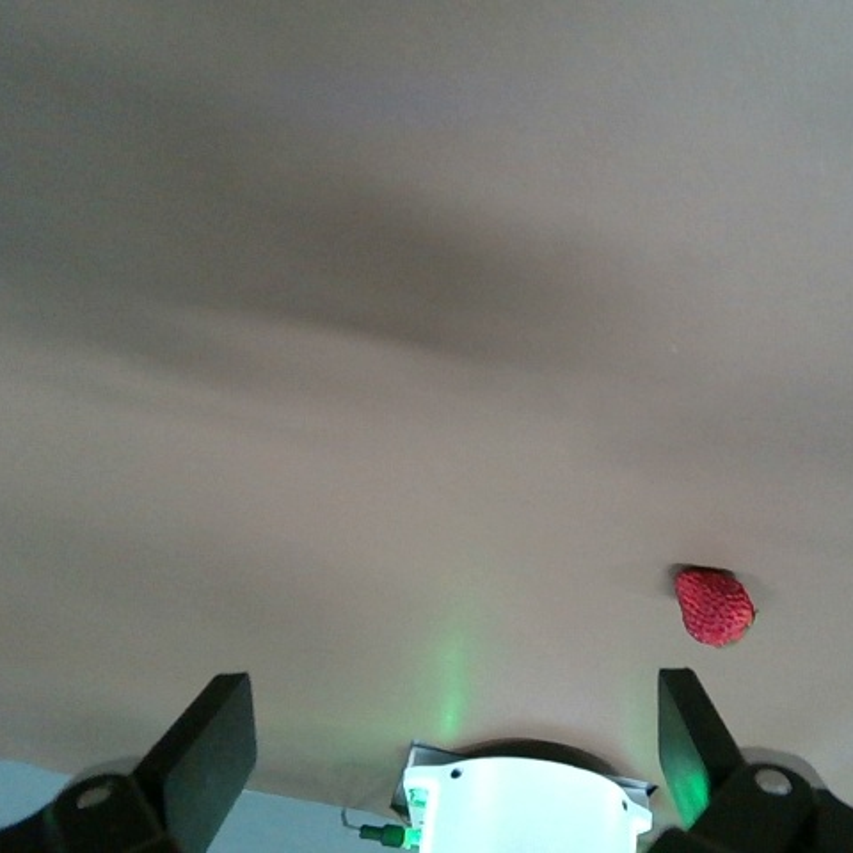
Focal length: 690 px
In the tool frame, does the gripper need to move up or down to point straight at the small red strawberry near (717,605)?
down

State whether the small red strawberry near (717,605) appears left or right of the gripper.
right

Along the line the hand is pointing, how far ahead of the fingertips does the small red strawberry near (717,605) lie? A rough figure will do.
about 130 mm

